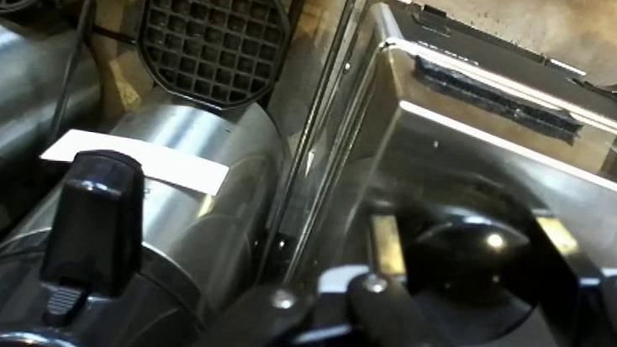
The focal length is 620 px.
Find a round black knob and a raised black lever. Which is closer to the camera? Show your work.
Round black knob: at (471, 261), depth ≈ 15.6 cm
Raised black lever: at (92, 223), depth ≈ 25.8 cm
Depths: 15.6 < 25.8
Closer: round black knob
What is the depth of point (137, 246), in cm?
28.5
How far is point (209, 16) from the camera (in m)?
0.455
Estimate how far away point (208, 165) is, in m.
0.397
